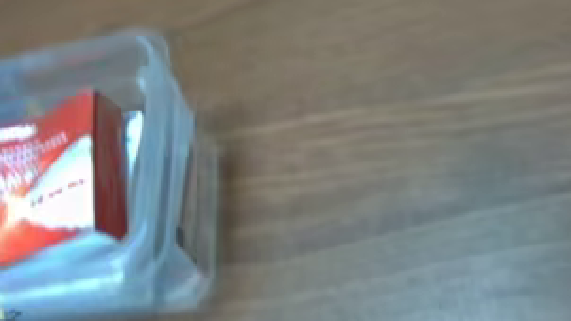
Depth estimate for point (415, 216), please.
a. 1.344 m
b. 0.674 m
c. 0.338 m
c. 0.338 m
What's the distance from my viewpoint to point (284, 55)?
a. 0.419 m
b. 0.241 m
a. 0.419 m
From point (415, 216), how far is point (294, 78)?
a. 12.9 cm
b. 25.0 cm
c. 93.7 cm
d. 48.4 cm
a. 12.9 cm
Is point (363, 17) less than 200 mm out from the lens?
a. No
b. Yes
a. No
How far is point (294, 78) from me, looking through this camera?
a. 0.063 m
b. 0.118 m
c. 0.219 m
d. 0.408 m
d. 0.408 m
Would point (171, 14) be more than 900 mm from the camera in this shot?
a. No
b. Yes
a. No
